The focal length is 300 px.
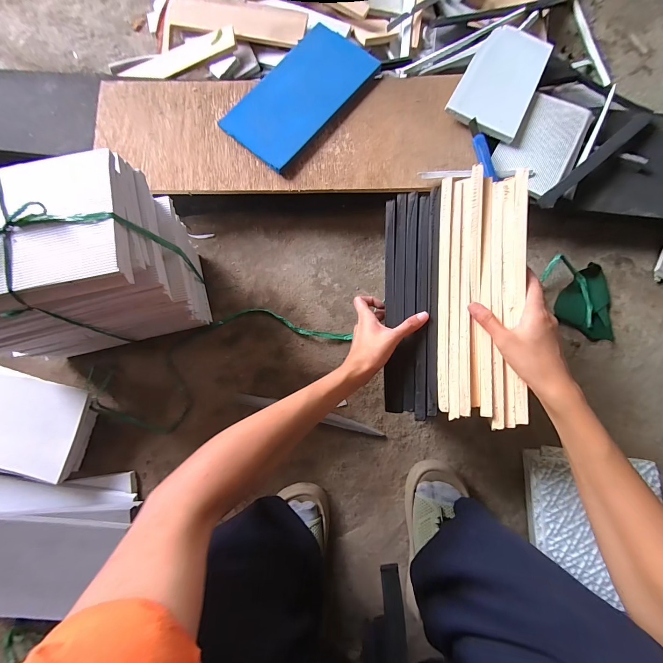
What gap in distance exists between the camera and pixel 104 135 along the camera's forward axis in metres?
0.556

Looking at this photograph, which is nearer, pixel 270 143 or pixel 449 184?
pixel 449 184

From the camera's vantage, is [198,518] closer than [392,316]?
Yes

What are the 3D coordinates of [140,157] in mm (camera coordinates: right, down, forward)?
(-352, -321, 550)

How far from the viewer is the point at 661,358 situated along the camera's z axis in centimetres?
53.4

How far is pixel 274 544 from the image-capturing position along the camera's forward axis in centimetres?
42.8

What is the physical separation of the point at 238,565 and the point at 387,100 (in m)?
0.784

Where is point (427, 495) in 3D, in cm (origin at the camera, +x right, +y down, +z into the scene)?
(15.3, 26.2, 47.6)

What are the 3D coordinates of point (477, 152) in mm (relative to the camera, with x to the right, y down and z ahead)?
(251, -307, 511)

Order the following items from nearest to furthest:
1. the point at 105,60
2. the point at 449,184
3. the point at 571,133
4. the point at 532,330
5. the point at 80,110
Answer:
the point at 532,330 < the point at 449,184 < the point at 571,133 < the point at 80,110 < the point at 105,60

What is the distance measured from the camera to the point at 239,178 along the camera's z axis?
21.24 inches

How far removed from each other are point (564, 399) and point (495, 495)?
0.324 metres

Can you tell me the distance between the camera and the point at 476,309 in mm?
335

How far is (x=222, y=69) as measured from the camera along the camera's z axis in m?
0.598

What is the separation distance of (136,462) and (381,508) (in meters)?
0.444

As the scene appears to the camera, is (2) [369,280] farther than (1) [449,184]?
Yes

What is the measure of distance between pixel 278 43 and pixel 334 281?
47.9 cm

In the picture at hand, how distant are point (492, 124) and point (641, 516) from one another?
579 mm

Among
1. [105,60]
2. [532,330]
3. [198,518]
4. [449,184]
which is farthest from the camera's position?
[105,60]

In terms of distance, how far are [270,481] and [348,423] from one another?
16.7 centimetres

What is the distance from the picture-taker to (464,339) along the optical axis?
342 mm

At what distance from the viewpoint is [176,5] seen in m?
0.598

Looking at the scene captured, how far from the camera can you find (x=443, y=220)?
1.188 ft
